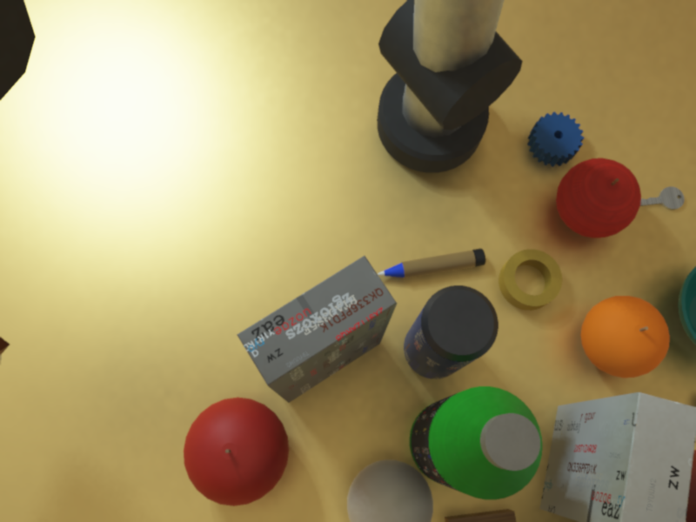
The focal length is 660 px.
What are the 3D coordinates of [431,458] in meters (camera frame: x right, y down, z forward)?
(0.055, 0.130, 0.435)

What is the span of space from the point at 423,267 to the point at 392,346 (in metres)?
0.07

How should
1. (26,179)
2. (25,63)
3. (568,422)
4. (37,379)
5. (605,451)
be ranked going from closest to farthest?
(25,63) → (605,451) → (568,422) → (37,379) → (26,179)

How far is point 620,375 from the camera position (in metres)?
0.54

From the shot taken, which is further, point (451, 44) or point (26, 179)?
point (26, 179)

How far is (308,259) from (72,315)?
0.697 feet

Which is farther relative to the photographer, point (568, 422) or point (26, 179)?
point (26, 179)

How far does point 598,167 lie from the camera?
560mm

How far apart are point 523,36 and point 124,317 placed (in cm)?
46.9

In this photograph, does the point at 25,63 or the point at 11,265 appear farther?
the point at 11,265

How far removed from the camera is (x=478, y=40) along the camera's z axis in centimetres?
44.8

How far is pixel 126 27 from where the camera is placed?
659mm

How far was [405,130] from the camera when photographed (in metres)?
0.59

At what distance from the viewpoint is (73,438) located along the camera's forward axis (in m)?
0.55

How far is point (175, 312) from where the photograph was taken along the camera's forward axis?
1.913ft

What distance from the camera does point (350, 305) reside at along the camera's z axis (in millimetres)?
408

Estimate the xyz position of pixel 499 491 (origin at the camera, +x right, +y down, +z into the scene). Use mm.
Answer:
(92, 140, 402)

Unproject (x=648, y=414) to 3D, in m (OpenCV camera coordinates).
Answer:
(0.186, 0.095, 0.409)

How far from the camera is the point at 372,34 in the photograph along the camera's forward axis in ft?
2.17

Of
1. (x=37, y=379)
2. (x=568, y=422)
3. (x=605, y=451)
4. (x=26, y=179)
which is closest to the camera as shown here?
(x=605, y=451)

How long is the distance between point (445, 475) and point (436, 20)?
0.952 ft

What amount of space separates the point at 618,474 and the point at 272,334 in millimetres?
232

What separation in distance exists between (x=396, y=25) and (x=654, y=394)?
37.8cm
